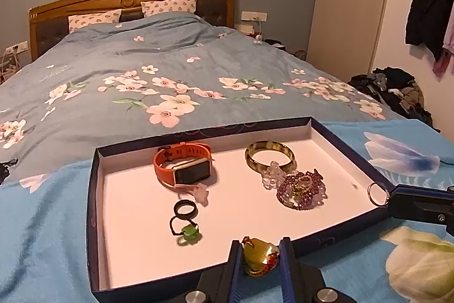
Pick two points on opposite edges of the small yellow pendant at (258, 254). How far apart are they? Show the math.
Physical span ≈ 1.8 cm
Edge pixels: (253, 276), (262, 240)
Span in the image = √((262 − 253)² + (276 − 240)²) = 37 px
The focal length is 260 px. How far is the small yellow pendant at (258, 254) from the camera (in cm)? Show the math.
Distance = focal length × physical span ÷ span in the image = 260 × 1.8 ÷ 37 = 12.6 cm
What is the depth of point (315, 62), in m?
2.469
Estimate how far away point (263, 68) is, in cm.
101.8
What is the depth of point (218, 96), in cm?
68.9
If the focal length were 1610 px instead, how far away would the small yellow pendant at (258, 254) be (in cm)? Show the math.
Distance = focal length × physical span ÷ span in the image = 1610 × 1.8 ÷ 37 = 78.3 cm
